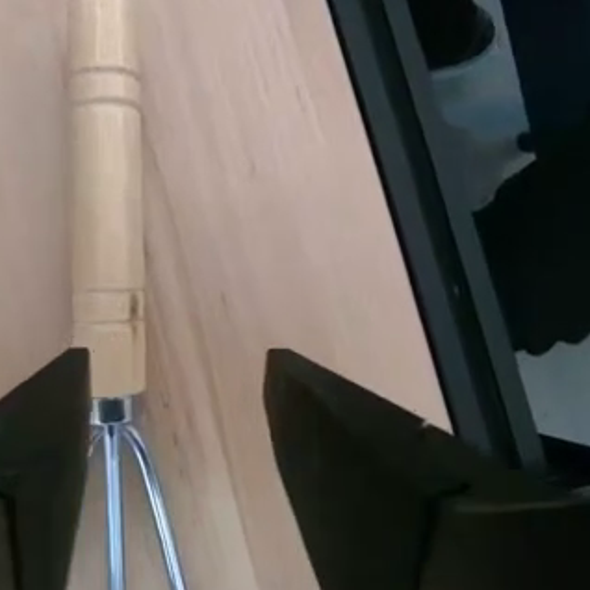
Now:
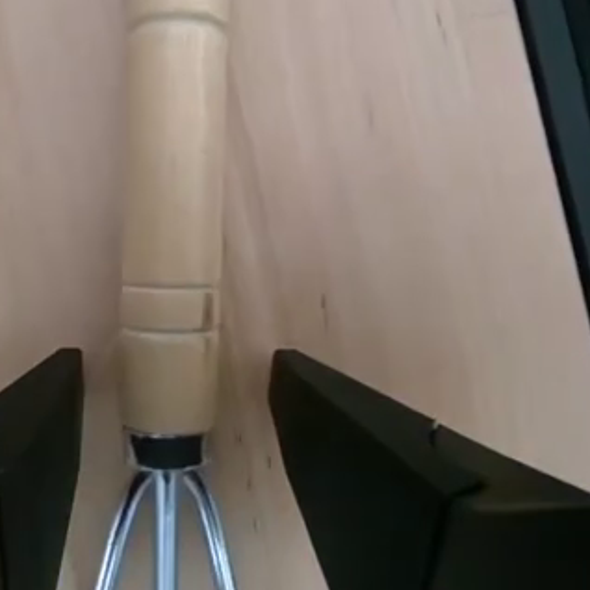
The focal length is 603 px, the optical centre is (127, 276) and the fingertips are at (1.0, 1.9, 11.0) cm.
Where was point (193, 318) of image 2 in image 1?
[125, 312]
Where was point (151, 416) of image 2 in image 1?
[99, 385]
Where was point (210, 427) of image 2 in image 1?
[141, 390]
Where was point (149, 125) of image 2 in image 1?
[87, 177]
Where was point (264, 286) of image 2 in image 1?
[179, 287]
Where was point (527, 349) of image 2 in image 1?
[374, 327]
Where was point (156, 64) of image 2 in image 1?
[90, 134]
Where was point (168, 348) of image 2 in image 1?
[109, 335]
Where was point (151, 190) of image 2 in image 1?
[91, 223]
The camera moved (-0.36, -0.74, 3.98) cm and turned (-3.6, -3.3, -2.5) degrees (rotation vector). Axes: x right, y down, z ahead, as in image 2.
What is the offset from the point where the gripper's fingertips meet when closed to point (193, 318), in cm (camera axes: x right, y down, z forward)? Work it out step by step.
Match in image 1: (125, 312)
Lens distortion: small
With the camera's turn undone = (125, 312) rotated by (3.6, 3.3, 2.5) degrees = (159, 275)
Disparity in y = 275 - 318 = -43 px
Pixels from centre = 275 - 276 = -1 px
Depth = (focal length * move down - pixels from centre * move ahead) / disparity = (603 * (-0.74) - (-1) * 3.98) / (-43) = (-446.22 - (-3.98)) / (-43) = -442.24 / (-43) = 10.3 cm
Right of the camera = (x - centre x) * depth / focal length = (193 - 127) * 10.3 / 603 = 1.1 cm
Down from the camera = (y - centre y) * depth / focal length = (318 - 276) * 10.3 / 603 = 0.7 cm
Offset = (right, down, depth) - fingertips = (1.1, 0.7, 10.3) - (1.0, 1.9, 11.0) = (0.1, -1.2, -0.7) cm
If I closed now, would that point be between the fingertips? maybe
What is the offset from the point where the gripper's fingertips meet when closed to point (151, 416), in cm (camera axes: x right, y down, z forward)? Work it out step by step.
Match in image 1: (99, 385)
Lens distortion: small
With the camera's turn undone = (99, 385) rotated by (3.6, 3.3, 2.5) degrees = (130, 346)
Disparity in y = 346 - 416 = -70 px
Pixels from centre = 346 - 276 = 70 px
Depth = (focal length * move down - pixels from centre * move ahead) / disparity = (603 * (-0.74) - 70 * 3.98) / (-70) = (-446.22 - 278.6) / (-70) = -724.82 / (-70) = 10.4 cm
Right of the camera = (x - centre x) * depth / focal length = (151 - 127) * 10.4 / 603 = 0.4 cm
Down from the camera = (y - centre y) * depth / focal length = (416 - 276) * 10.4 / 603 = 2.4 cm
Offset = (right, down, depth) - fingertips = (0.4, 2.4, 10.4) - (1.0, 1.9, 11.0) = (-0.6, 0.5, -0.6) cm
If I closed now, would that point be between the fingertips? yes
